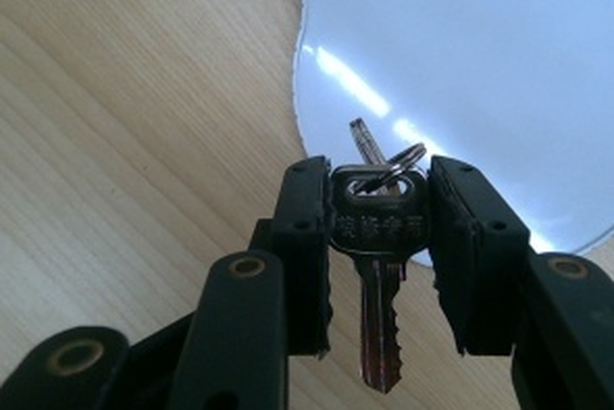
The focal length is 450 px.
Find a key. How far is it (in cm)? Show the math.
Location: (381, 221)
Endpoints: (379, 165), (379, 390)
Span in the image = 390 - 165 = 225 px
True span ~ 4.4 cm
Distance = focal length * true span / span in the image = 450 * 4.4 / 225 = 8.8 cm
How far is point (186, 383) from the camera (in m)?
0.048
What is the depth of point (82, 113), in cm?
21.4
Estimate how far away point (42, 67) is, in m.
0.217
